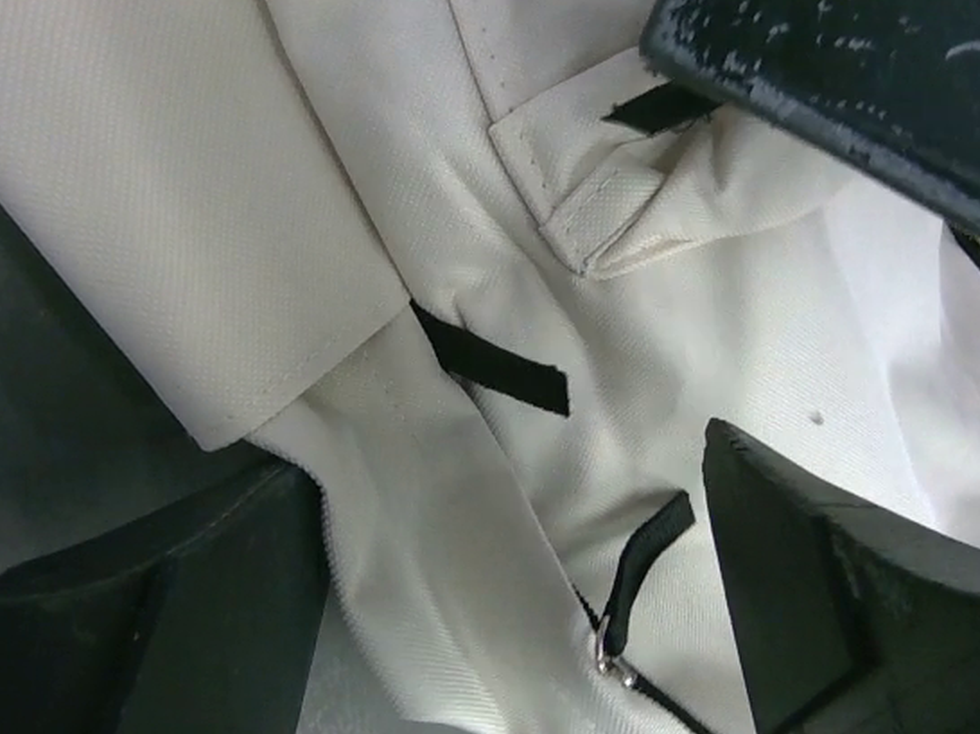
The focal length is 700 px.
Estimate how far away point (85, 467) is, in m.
0.13
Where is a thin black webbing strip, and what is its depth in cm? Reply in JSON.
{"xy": [467, 358], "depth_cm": 14.6}
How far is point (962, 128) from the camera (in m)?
0.09
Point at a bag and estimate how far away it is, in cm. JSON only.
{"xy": [316, 157], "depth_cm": 13.0}
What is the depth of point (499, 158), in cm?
13.5
